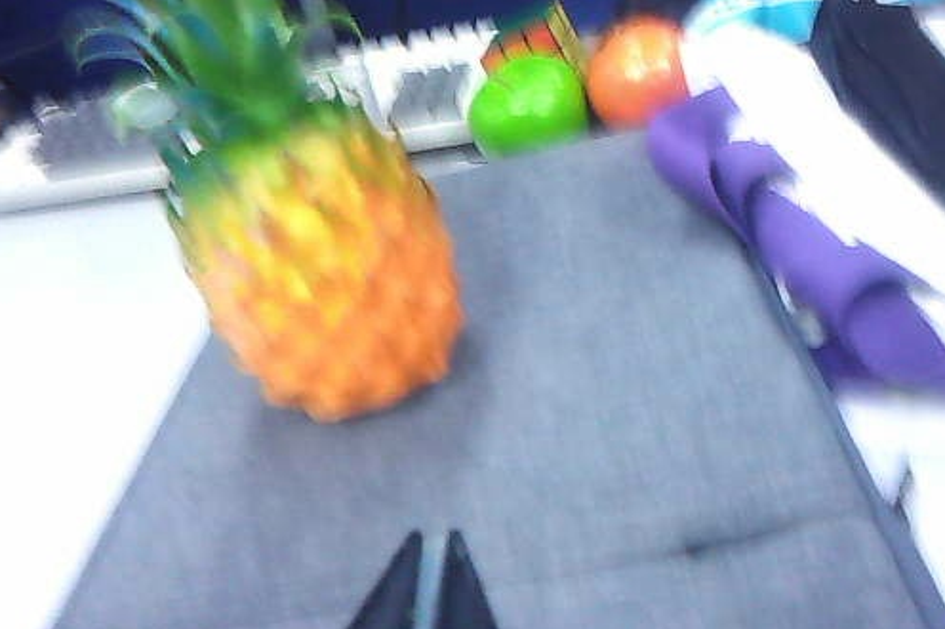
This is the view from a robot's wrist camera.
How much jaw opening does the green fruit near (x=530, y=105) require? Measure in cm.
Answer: About 7.4 cm.
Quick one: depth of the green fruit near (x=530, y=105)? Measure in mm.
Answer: About 540 mm.
